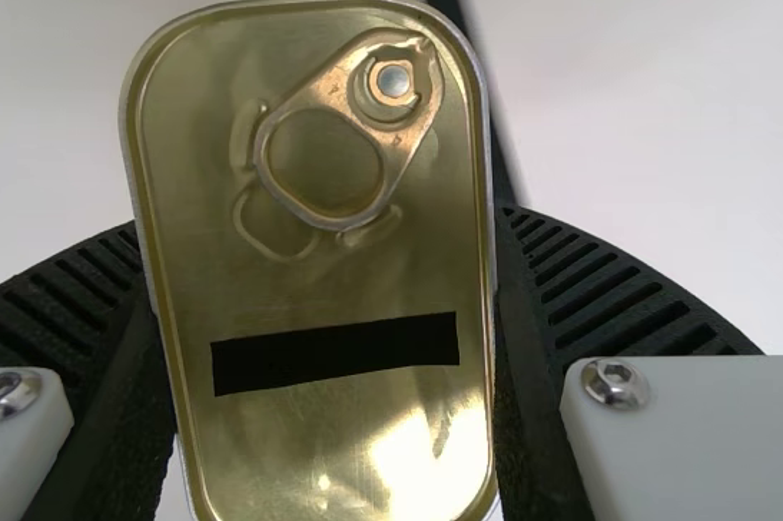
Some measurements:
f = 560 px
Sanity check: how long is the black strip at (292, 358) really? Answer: 3.8 cm
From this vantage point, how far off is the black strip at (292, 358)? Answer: 8.7 cm
